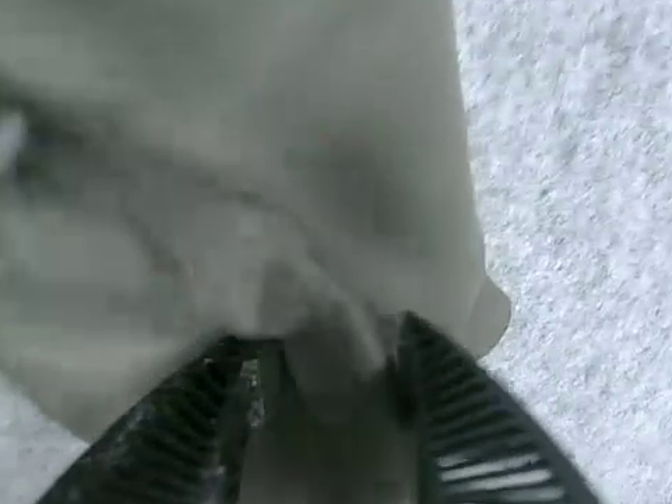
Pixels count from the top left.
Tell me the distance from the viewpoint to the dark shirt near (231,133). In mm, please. The dark shirt near (231,133) sits about 131 mm away.
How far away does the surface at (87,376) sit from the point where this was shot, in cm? Roughly 13.8 cm.
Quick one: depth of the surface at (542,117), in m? 0.183 m or so.
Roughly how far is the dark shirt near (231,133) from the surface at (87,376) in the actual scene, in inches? That's roughly 2.4 in.
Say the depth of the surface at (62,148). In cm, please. The depth is 12.0 cm.
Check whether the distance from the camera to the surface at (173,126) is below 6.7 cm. no
